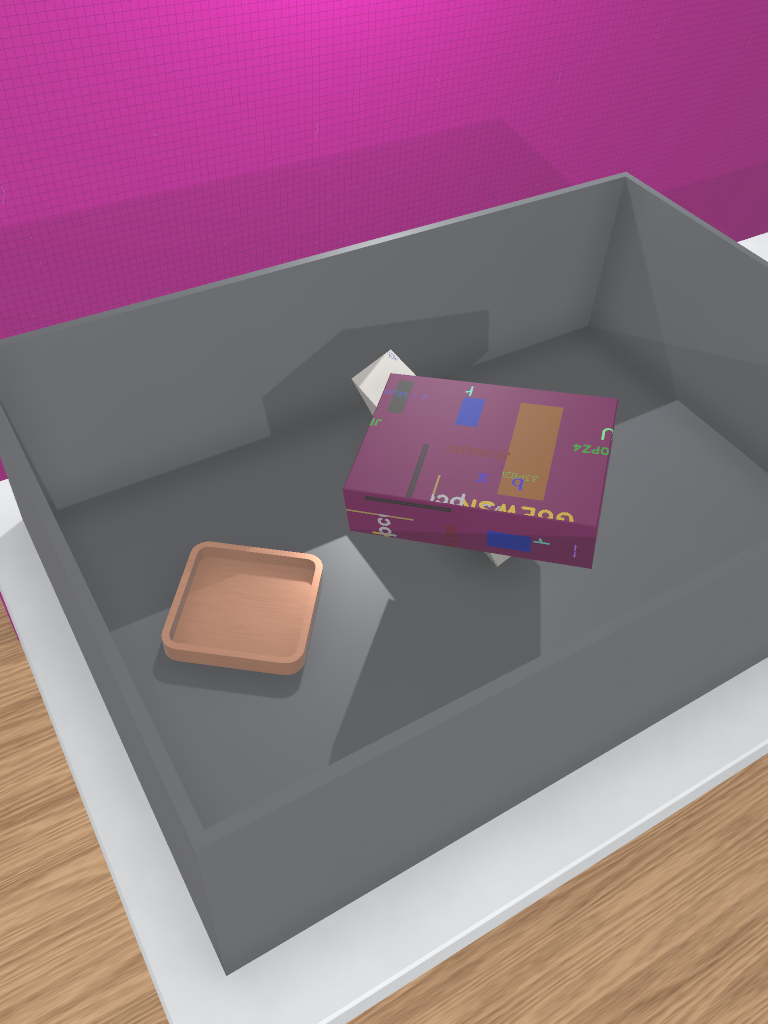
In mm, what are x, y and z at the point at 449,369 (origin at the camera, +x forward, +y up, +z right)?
(888, 140, 64)

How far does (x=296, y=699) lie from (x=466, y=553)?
190 millimetres

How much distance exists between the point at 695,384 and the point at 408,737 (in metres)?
0.559

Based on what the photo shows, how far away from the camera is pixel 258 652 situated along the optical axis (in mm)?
654

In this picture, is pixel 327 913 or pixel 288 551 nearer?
pixel 327 913

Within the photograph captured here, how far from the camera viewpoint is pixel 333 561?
721 mm

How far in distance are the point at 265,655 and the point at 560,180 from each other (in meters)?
0.978

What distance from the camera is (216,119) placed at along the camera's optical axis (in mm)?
1001

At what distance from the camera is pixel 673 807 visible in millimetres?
608

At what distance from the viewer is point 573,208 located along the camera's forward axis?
831mm

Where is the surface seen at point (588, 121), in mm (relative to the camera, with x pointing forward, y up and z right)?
(1290, 557, 292)

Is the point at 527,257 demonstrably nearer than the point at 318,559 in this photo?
No

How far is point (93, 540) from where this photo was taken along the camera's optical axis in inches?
28.49

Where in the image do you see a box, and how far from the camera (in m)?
(484, 468), 0.597 m

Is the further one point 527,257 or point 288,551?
point 527,257

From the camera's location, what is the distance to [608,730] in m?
0.589

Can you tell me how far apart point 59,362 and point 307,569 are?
239 millimetres

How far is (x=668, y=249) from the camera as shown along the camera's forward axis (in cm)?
82.6
